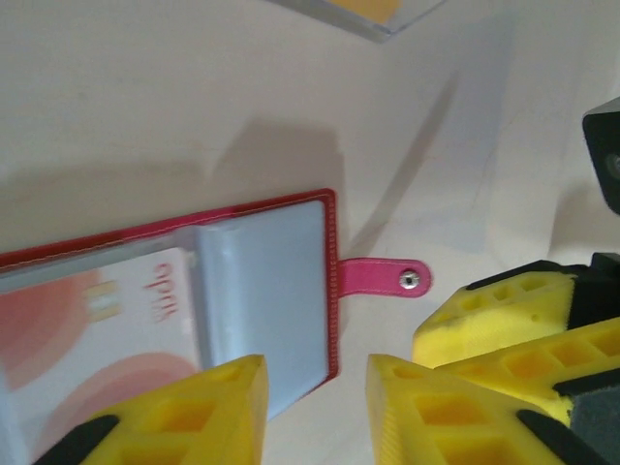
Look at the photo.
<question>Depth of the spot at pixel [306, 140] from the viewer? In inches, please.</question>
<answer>6.8</answer>
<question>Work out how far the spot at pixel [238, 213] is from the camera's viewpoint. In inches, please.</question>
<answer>6.0</answer>
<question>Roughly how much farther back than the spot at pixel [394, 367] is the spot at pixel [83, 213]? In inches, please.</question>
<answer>1.2</answer>
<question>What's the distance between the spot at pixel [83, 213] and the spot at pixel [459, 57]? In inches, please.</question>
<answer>10.1</answer>
